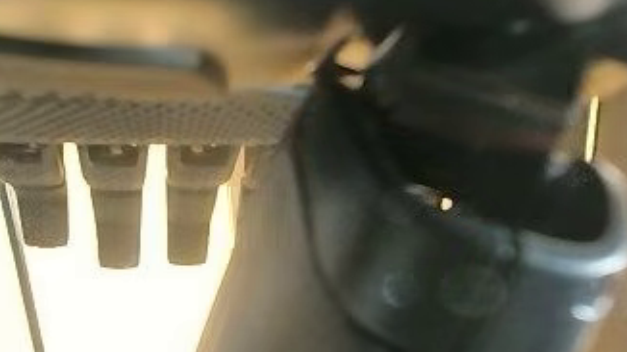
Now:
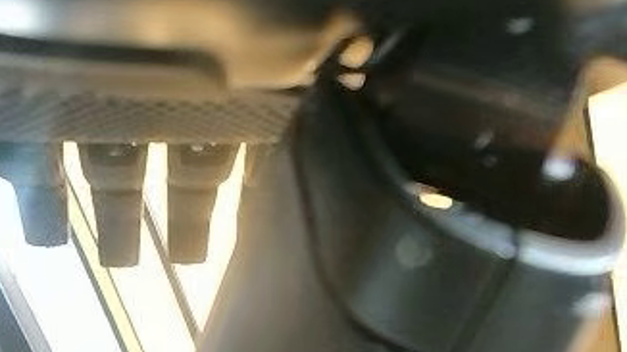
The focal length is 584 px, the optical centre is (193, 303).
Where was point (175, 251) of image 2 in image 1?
on the gripper
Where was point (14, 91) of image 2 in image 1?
on the gripper
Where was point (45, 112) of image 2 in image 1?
on the gripper
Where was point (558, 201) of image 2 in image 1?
on the gripper
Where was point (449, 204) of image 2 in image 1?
on the gripper
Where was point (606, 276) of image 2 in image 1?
on the gripper
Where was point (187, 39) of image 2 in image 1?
on the gripper
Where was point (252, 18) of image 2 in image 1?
on the gripper
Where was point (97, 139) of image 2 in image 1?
on the gripper
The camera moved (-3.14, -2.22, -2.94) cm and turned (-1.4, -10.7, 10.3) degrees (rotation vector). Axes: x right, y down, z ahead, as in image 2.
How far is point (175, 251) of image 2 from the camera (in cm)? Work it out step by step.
Match in image 1: it moves with the camera, so can't triangulate
Estimated depth ~ 14.3 cm
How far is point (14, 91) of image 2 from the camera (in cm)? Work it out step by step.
Match in image 1: it moves with the camera, so can't triangulate
Estimated depth ~ 6.7 cm
